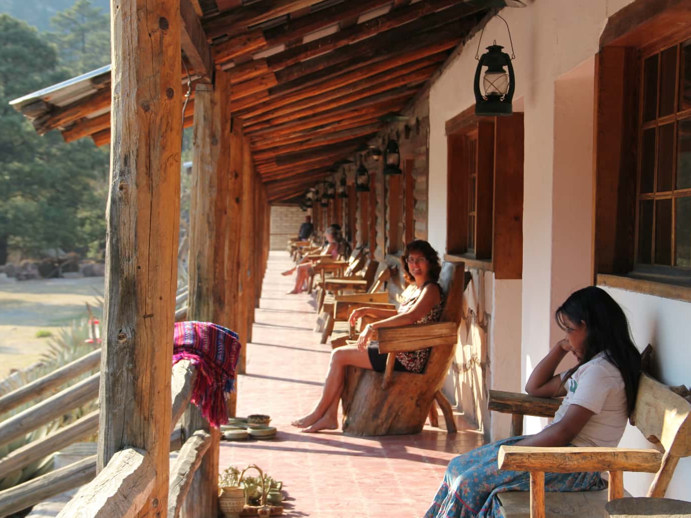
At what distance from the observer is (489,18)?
5193 millimetres

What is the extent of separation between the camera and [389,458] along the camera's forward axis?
497 centimetres

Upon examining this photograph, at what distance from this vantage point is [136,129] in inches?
94.8

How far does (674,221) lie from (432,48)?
3.53 meters

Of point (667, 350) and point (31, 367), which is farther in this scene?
point (31, 367)

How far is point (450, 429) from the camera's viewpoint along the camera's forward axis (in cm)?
565

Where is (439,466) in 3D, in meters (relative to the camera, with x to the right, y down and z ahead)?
(0.53, 1.18, 4.80)

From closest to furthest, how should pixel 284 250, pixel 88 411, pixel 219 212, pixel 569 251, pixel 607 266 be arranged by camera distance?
pixel 607 266, pixel 569 251, pixel 219 212, pixel 88 411, pixel 284 250

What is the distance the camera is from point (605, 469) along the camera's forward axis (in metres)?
2.26

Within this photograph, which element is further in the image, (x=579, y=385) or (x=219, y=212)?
(x=219, y=212)

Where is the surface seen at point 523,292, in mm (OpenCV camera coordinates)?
(966, 180, 4587)

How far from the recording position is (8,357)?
23.3 m

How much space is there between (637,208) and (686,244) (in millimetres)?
447

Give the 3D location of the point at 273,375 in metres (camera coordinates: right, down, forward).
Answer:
(-0.65, 1.06, 7.66)

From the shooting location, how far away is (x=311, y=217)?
1095 inches

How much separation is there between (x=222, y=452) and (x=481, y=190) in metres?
2.47

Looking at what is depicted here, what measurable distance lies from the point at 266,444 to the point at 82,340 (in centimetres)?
633

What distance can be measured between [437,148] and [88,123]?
11.7 feet

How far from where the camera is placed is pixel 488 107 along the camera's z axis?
443 centimetres

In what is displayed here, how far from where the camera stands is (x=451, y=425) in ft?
18.6

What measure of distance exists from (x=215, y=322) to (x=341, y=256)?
9.88m

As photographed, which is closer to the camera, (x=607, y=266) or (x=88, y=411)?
(x=607, y=266)

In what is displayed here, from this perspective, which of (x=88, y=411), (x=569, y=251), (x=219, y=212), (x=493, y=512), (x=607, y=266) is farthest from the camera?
(x=88, y=411)
